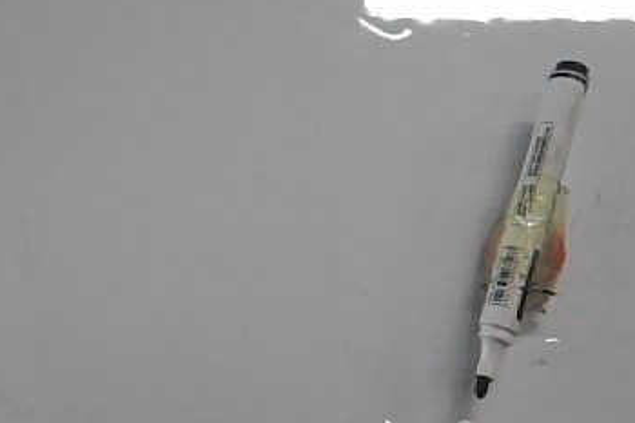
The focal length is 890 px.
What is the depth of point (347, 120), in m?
0.378
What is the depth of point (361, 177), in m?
0.371
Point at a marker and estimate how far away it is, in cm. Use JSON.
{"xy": [528, 215], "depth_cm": 34.0}
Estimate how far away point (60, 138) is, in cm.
37.3
